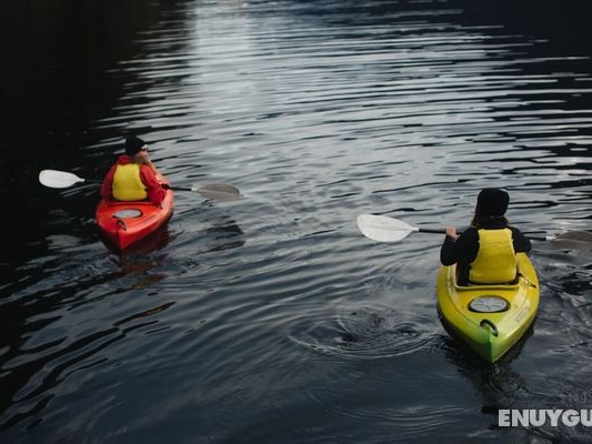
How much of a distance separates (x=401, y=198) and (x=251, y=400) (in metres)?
7.90

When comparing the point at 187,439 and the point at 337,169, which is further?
the point at 337,169

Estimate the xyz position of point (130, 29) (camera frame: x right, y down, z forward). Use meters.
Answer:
(-11.05, -12.87, 50.46)

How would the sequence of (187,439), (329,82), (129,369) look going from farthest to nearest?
(329,82)
(129,369)
(187,439)

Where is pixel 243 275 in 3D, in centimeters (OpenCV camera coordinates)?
(-84, 87, 1215)

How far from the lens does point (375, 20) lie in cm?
4972

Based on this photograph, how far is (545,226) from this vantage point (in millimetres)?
13555

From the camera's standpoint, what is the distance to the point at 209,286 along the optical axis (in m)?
11.7

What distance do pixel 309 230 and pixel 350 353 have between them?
4814 millimetres

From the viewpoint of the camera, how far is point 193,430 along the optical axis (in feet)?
26.5

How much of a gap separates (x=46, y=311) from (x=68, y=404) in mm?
2768

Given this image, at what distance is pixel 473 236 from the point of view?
9.82 meters

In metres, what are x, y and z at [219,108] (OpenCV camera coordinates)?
(-2.67, -3.96, 26.28)

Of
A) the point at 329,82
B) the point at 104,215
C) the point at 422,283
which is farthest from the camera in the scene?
the point at 329,82

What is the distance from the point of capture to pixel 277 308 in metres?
10.9

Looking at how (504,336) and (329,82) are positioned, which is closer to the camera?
(504,336)

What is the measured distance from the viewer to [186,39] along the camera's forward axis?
45097mm

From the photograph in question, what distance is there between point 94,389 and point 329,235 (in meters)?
5.81

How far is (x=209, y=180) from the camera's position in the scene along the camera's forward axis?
17.8 metres

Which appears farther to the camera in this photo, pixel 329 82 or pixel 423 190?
pixel 329 82

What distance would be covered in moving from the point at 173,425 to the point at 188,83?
24653 mm

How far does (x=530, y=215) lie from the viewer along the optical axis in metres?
14.2

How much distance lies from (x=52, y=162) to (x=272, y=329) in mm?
11855
